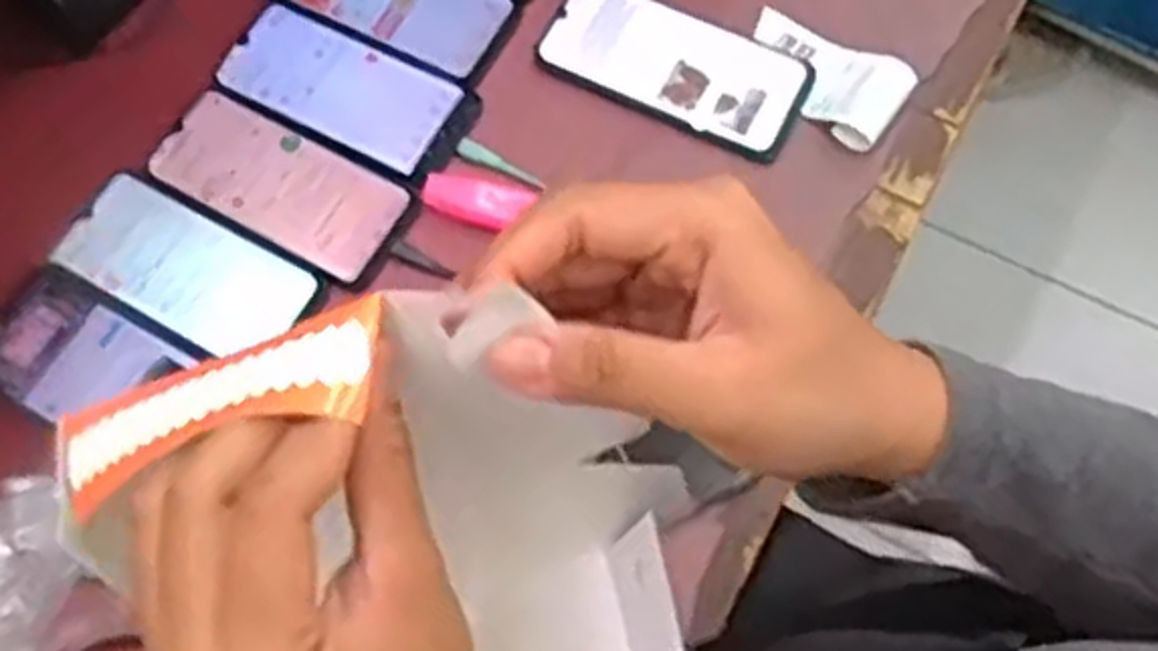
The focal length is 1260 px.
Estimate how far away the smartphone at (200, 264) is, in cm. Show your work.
Opposite edges: (81, 215), (288, 328)
Physical size parallel to the image plane ≈ 14.2 cm
Size in pixels = sqrt((288 - 81)^2 + (328 - 215)^2) = 236 px
Distance = focal length * physical size / size in pixels = 1260 * 14.2 / 236 = 75.8 cm
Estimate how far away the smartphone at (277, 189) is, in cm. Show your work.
Opposite edges: (172, 129), (386, 248)
Physical size parallel to the image plane ≈ 15.0 cm
Size in pixels = sqrt((386 - 172)^2 + (248 - 129)^2) = 245 px
Distance = focal length * physical size / size in pixels = 1260 * 15.0 / 245 = 77.1 cm
